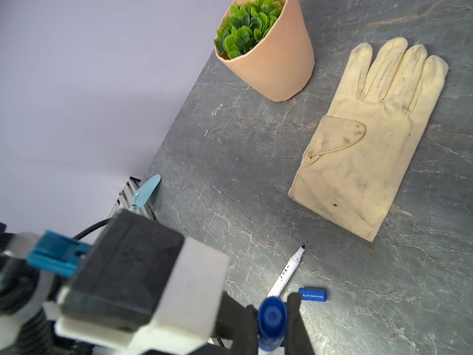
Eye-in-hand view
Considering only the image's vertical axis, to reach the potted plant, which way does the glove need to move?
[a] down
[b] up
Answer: b
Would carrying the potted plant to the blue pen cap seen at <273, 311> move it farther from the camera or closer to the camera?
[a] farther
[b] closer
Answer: b
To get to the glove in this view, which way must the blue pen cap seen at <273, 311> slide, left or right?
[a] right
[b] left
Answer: a
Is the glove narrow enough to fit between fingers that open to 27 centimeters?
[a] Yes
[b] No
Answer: a
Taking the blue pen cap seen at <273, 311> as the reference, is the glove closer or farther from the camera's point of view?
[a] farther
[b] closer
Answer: a
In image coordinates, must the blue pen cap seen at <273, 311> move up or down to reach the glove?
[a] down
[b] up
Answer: b
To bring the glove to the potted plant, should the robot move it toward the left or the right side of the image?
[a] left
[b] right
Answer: a
